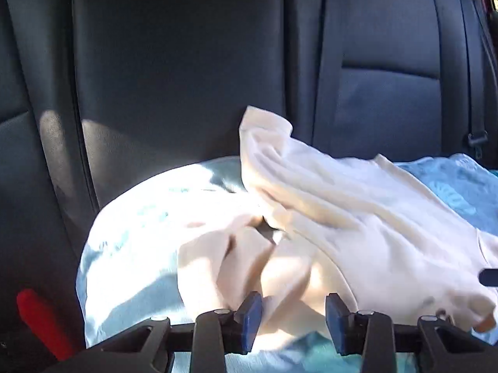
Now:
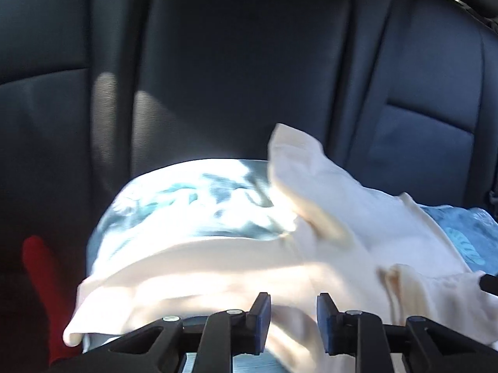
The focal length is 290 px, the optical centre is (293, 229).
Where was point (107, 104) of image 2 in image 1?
[56, 143]
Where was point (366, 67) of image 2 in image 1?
[313, 35]
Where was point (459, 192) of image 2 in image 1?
[436, 141]
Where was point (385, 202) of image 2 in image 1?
[361, 169]
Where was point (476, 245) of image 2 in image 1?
[464, 193]
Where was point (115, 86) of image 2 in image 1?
[59, 123]
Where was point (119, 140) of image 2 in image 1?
[77, 174]
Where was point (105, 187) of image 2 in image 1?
[77, 225]
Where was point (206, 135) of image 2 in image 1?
[162, 147]
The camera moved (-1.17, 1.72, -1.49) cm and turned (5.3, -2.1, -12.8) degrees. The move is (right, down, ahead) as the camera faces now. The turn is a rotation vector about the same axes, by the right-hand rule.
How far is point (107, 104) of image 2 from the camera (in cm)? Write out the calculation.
In image 1: (56, 143)
Lens distortion: too large to triangulate
Depth by eye ≈ 27.9 cm
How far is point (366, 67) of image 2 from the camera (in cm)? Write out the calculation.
In image 1: (313, 35)
Lens distortion: too large to triangulate
Depth by eye ≈ 36.2 cm
